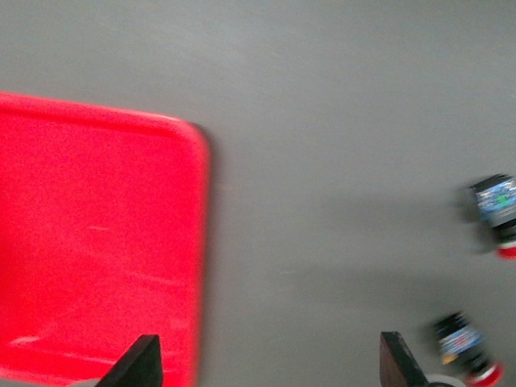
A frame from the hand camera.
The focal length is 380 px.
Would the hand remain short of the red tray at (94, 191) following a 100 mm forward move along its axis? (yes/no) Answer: yes
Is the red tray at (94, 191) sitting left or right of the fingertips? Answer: left
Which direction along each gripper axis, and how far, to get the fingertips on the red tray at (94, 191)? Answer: left by 209 mm, up by 67 mm, forward by 251 mm
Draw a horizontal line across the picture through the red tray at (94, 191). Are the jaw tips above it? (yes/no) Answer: no
